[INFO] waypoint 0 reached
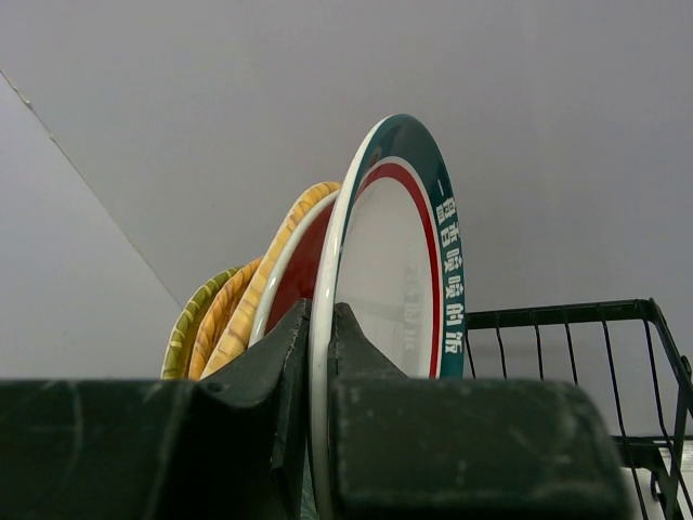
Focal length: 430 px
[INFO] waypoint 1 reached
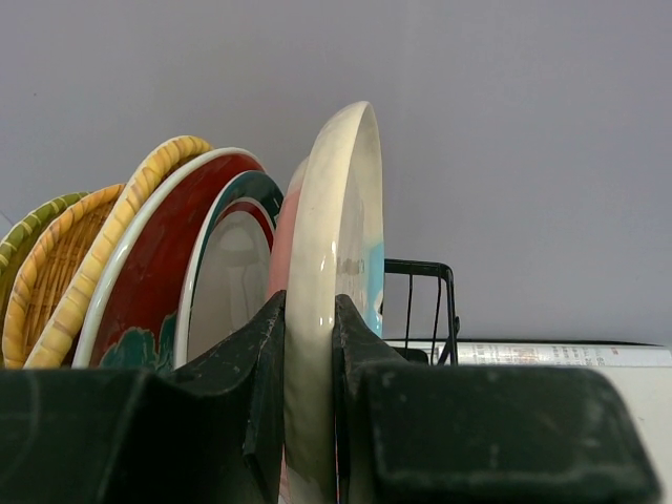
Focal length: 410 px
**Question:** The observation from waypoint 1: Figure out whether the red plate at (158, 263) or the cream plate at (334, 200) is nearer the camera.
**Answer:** It looks like the cream plate is nearer.

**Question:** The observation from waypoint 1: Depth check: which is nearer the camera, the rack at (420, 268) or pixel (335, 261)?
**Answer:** Pixel (335, 261) is closer.

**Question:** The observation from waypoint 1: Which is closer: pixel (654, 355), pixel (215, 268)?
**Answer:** Pixel (215, 268) is closest.

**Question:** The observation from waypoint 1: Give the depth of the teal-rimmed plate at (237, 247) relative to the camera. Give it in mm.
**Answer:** It's roughly 263 mm from the lens.

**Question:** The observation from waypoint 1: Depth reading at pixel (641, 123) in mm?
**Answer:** Estimated at 300 mm.

